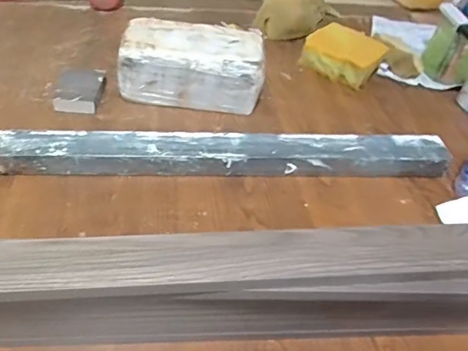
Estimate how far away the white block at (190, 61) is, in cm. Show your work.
Edges: (117, 57), (265, 73)
Actual span ≈ 25.2 cm
Span in pixels = √((265 - 117)² + (73 - 57)²) = 149 px
Focal length ≈ 440 px
Distance from the camera = focal length · actual span / span in pixels = 440 · 25.2 / 149 = 74.4 cm
